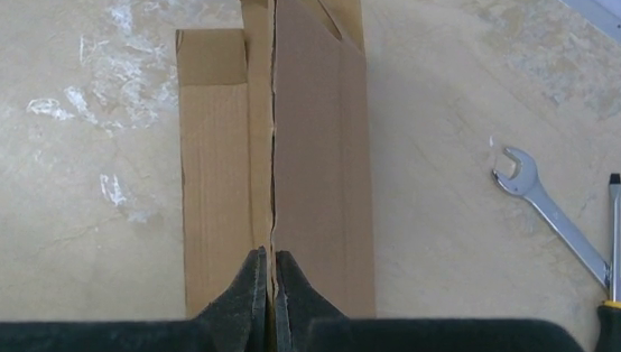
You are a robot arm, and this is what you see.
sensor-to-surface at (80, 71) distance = 0.341 metres
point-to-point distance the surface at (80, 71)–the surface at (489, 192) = 0.318 metres
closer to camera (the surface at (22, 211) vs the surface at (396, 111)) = the surface at (22, 211)
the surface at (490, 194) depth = 0.380 metres
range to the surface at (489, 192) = 0.380 metres
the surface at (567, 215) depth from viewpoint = 0.387 metres
